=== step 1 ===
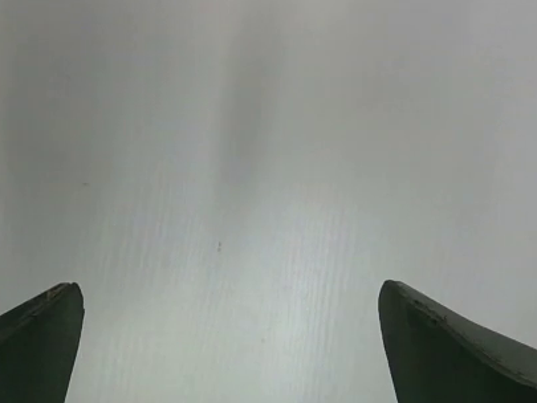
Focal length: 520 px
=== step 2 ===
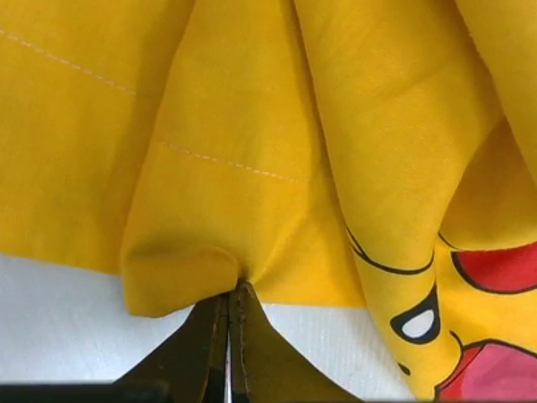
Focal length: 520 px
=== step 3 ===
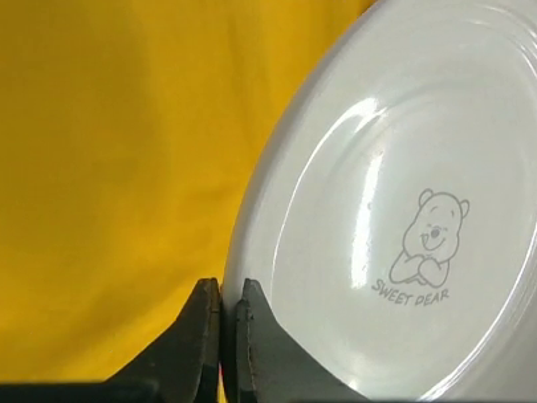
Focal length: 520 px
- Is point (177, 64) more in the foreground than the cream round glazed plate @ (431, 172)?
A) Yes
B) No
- B
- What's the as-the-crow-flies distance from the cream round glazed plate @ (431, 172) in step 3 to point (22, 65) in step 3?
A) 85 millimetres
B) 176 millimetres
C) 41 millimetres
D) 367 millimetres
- B
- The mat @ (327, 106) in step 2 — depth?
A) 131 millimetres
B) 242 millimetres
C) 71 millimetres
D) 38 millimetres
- A
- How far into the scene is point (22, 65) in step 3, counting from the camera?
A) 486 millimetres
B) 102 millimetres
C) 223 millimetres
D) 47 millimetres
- C
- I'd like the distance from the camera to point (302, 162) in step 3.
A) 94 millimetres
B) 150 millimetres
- B
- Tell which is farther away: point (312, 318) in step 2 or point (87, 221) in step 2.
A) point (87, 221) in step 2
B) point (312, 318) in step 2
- B
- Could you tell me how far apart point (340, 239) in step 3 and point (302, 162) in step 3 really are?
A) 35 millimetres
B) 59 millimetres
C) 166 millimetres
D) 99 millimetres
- A
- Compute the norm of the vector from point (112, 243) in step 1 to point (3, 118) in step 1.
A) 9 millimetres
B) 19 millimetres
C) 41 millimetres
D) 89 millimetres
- D
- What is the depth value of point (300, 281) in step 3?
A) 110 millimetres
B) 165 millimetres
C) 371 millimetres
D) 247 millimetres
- B
